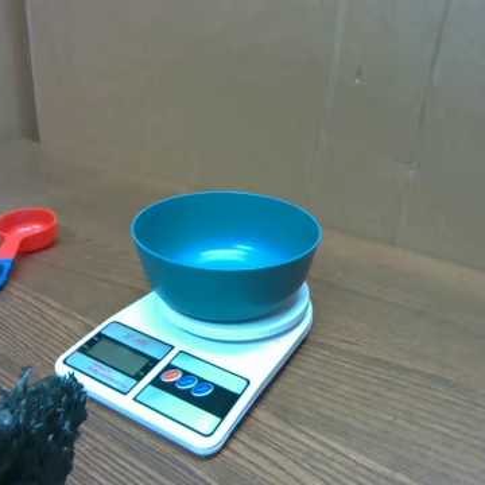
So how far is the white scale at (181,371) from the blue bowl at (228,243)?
16.8 centimetres.
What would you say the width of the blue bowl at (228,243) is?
13.8 centimetres.
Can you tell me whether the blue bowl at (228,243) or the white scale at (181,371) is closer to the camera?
The white scale.
